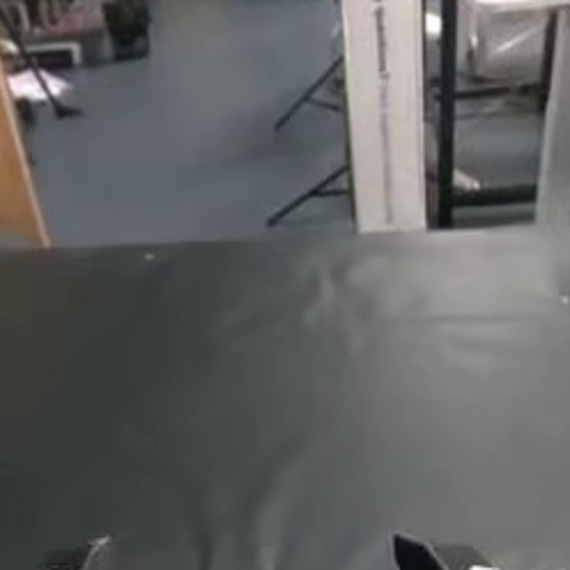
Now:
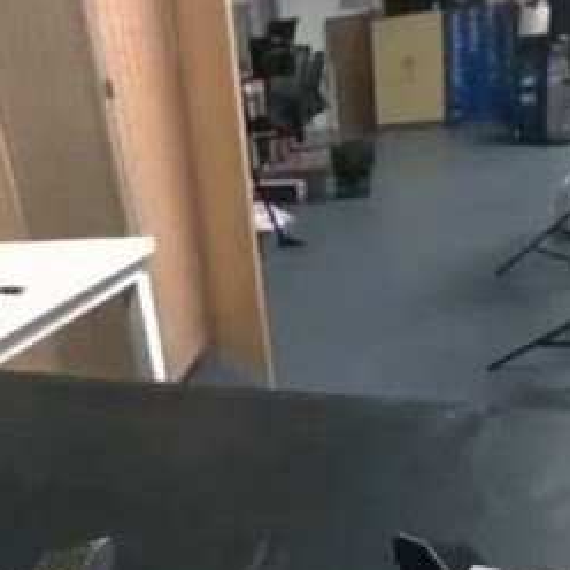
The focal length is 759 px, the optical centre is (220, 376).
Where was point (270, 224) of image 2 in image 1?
[42, 93]
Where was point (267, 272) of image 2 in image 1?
[34, 141]
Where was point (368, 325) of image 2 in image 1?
[150, 191]
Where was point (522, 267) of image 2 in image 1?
[297, 120]
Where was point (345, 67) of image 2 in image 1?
out of view
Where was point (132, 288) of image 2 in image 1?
out of view
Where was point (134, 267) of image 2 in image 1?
out of view
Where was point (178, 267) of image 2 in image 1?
out of view
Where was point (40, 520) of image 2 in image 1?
out of view
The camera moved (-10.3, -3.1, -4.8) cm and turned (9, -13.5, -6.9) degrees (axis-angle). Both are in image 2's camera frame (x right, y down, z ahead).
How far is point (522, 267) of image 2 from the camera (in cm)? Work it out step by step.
Same point in image 1: (297, 120)
Lens distortion: small
Without the rotation = (297, 120) rotated by (-9, 13.5, 6.9) degrees = (503, 259)
Parallax in x = 503 - 522 = -19 px
Pixels from centre = 503 - 220 = 283 px
Depth = (focal length * move right - pixels from centre * move ahead) / parallax = (759 * (-10.3) - 283 * (-4.8)) / (-19) = (-7817.7 - (-1358.4)) / (-19) = -6459.3 / (-19) = 340.0 cm
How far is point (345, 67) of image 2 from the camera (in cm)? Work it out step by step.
Same point in image 1: out of view, so can't triangulate
Estimated depth ≈ 710.1 cm
